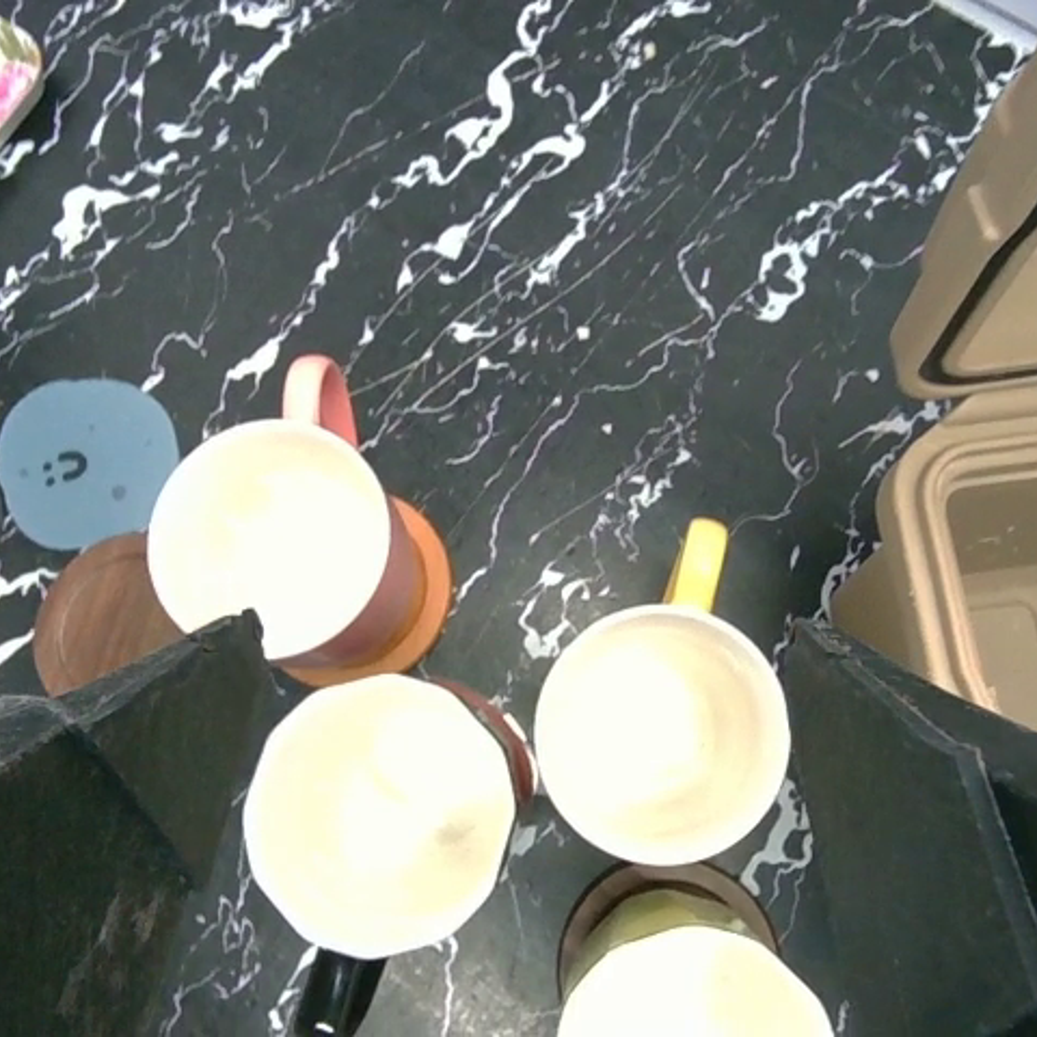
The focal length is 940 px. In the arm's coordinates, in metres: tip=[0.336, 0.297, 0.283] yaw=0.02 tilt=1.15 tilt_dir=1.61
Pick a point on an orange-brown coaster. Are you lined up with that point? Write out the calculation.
Orange-brown coaster: pixel (102, 625)
Where the gripper would land if it went straight down: (563, 715)
Error right in the image ≈ -0.208 m
Error up in the image ≈ 0.049 m
Image right, in the arm's axes = (cos(yaw), sin(yaw)) = (cos(0.02), sin(0.02)) = (1.000, 0.020)
Image up, in the arm's axes = (-sin(yaw), cos(yaw)) = (-0.020, 1.000)
Move = error right × image right + error up × image up = -0.208 × (1.000, 0.020) + 0.049 × (-0.020, 1.000) = (-0.209, 0.045) m
New position = tip + move = (0.336, 0.297) + (-0.209, 0.045) = (0.127, 0.342) m
Length of the move = √((-0.209)² + 0.045²) = 0.214 m
Lined up (within 0.02 m)? 0.214 ≥ 0.02, so no
